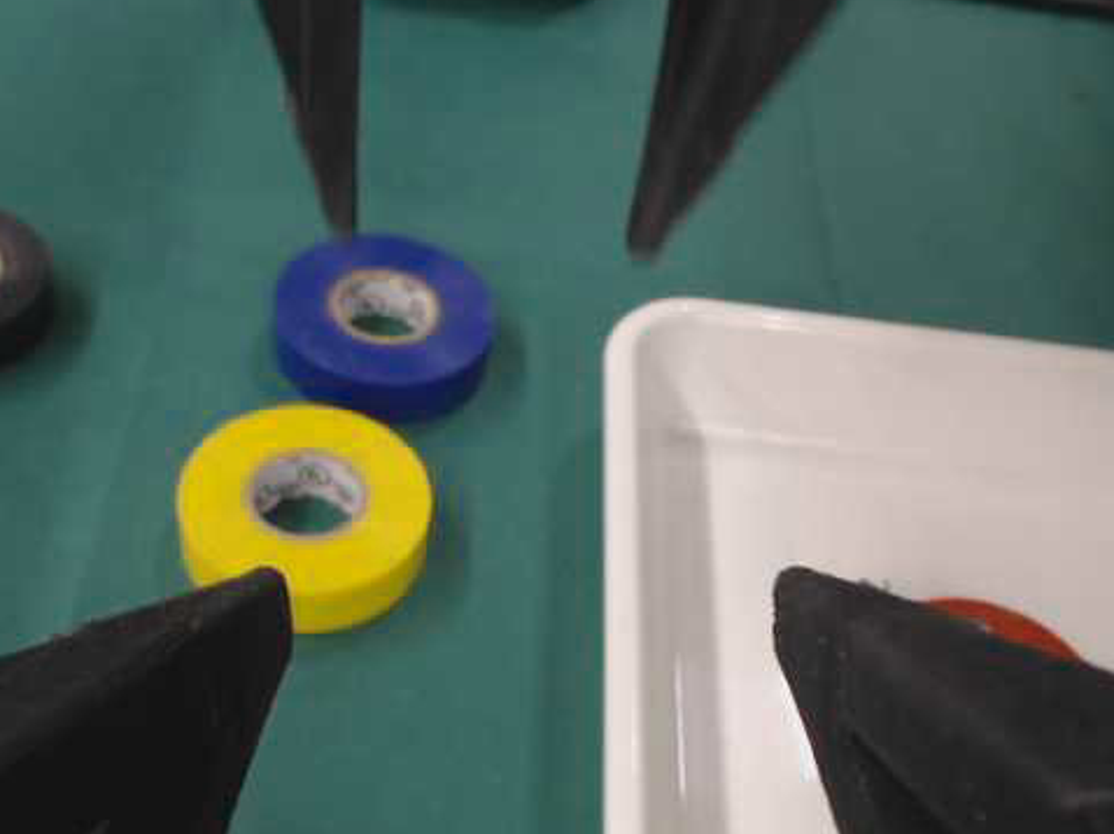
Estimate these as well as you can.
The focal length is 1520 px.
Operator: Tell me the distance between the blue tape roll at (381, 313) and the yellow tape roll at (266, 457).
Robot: About 9.2 cm
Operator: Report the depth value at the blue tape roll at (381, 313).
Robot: About 51.4 cm
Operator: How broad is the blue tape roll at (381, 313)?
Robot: About 7.1 cm
